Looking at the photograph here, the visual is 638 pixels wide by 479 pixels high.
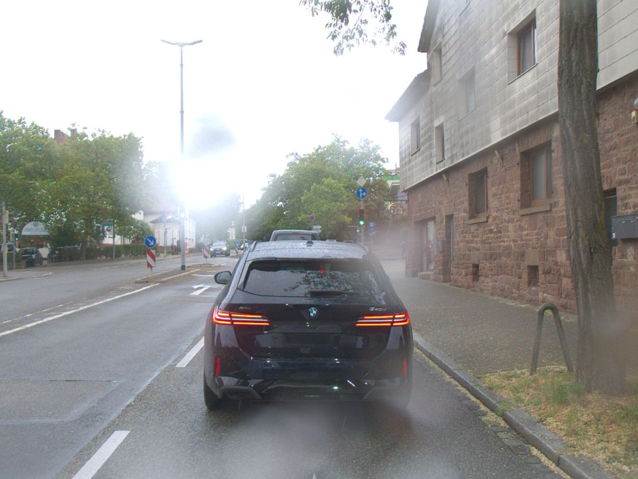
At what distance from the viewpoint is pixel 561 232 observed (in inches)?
521

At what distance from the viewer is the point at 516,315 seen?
12.5m

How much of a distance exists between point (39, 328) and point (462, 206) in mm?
12424

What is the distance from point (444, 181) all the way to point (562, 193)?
8704 millimetres

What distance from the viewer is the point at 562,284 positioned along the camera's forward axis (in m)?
13.0

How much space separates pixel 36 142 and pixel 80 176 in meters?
5.46

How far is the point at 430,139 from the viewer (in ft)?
73.1

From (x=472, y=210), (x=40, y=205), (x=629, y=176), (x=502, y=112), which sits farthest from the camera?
(x=40, y=205)

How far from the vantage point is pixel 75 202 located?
178ft

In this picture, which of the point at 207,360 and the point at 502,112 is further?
the point at 502,112

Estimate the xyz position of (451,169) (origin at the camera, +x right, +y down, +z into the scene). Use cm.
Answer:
(408, -205, 2101)

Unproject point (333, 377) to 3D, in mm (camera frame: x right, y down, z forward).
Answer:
(116, 1040, 5388)

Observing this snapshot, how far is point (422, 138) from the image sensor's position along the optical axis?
23.5 meters

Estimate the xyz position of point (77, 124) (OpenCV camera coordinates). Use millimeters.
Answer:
(-19894, -8981, 55957)

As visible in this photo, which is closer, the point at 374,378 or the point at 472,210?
the point at 374,378

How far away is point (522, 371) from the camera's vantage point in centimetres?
747

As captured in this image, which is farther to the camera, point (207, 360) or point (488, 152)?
point (488, 152)

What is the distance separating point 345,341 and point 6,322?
9.14 metres

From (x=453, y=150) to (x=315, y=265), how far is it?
15.1 metres

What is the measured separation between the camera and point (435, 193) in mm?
22969

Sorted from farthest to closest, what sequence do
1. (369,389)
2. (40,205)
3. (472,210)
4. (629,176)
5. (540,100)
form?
(40,205)
(472,210)
(540,100)
(629,176)
(369,389)

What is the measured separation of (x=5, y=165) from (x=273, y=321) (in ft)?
180

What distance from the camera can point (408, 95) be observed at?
953 inches
